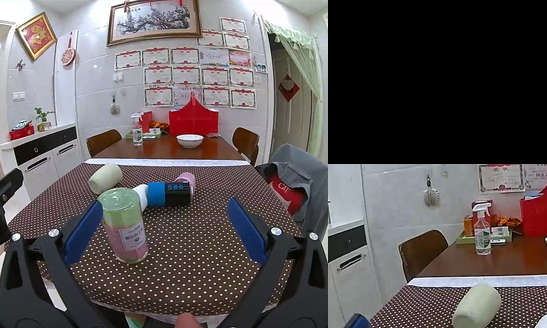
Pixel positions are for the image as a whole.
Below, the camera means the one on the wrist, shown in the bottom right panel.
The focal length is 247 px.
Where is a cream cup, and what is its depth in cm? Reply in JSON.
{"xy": [477, 310], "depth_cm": 46.5}
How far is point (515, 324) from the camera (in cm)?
50.2
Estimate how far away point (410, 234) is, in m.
1.679
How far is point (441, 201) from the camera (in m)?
1.580
